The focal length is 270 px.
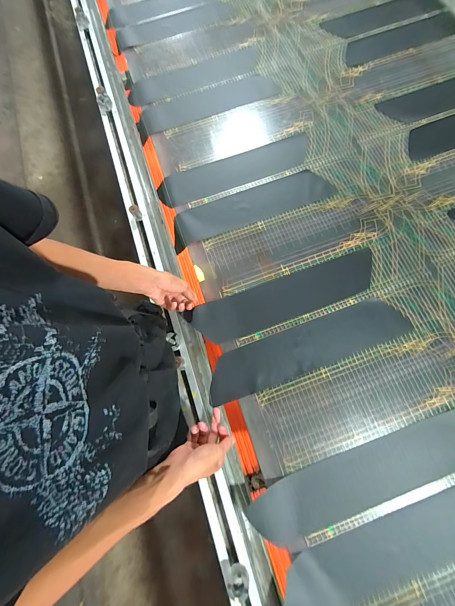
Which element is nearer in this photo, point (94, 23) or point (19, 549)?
point (19, 549)

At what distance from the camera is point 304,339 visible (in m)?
0.615

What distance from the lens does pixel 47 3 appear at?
1698 millimetres

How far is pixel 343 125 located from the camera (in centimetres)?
73.2

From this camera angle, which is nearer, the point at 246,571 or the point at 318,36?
the point at 246,571

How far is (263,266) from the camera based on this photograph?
66.5 cm

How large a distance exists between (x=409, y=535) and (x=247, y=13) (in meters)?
1.541

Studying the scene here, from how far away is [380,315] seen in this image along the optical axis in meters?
0.621

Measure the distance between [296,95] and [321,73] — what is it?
0.399ft

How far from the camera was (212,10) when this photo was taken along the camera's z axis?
2.866ft

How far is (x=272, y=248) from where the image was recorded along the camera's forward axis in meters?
0.676

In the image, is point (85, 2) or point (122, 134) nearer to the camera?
point (122, 134)

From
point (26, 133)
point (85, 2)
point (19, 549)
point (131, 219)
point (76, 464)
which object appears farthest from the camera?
point (26, 133)

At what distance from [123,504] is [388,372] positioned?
1.819ft

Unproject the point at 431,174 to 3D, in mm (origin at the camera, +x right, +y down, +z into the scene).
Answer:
(573, -363, 693)

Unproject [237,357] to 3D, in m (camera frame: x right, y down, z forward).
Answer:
(0.024, 0.117, 0.615)

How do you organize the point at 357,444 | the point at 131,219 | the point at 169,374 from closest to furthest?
the point at 169,374
the point at 357,444
the point at 131,219

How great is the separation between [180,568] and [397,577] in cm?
93.7

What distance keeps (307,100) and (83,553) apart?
1.104 metres

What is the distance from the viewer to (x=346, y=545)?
21.58 inches

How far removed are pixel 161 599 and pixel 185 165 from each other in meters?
1.585

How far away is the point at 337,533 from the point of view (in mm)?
548

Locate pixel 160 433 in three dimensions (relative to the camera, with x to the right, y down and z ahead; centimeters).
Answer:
(-11.2, 21.5, 47.6)
